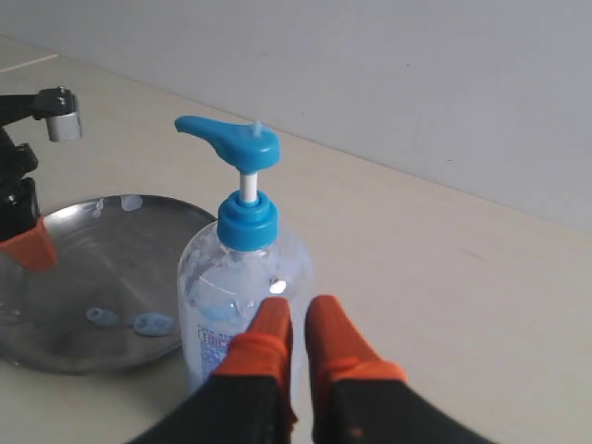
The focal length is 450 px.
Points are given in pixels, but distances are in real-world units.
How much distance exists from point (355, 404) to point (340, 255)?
49.1 cm

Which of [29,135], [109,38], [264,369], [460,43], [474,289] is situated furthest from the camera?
[109,38]

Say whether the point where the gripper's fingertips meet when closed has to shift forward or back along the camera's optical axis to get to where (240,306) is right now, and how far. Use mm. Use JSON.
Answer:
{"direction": "forward", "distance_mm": 143}

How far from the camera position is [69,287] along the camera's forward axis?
1.576ft

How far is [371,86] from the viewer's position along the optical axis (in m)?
0.68

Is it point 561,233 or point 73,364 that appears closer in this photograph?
point 73,364

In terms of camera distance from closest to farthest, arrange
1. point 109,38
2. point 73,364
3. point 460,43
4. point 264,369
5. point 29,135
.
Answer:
point 264,369 → point 73,364 → point 460,43 → point 29,135 → point 109,38

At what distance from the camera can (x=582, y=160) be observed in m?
0.59

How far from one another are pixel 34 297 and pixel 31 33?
2.566 feet

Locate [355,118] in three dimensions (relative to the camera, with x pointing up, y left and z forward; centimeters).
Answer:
(13.5, -9.6, 71.9)

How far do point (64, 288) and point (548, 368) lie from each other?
49.4cm

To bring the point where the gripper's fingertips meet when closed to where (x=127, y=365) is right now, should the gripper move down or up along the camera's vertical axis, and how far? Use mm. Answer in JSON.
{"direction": "down", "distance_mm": 109}

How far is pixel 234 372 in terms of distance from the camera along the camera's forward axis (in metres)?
0.08

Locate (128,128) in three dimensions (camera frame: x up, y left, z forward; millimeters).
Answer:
(127, 278, 767)

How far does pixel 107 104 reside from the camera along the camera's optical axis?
2.705 feet

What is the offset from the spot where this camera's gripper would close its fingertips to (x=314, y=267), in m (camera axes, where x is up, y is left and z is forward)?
(-0.041, -0.022, 0.418)

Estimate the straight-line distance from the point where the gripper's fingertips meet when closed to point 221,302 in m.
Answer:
0.15

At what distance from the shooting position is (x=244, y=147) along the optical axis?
0.742 feet

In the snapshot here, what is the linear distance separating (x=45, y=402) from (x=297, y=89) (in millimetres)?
548

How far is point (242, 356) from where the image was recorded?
3.41 inches

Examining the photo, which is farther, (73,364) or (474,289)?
(474,289)

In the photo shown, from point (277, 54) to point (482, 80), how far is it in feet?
1.02

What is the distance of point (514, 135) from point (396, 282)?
0.877 ft

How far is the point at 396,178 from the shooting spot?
0.71 m

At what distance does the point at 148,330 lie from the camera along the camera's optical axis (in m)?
0.45

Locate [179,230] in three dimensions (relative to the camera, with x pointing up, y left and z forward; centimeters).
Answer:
(-3.3, 14.1, 56.3)

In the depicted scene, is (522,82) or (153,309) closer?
(153,309)
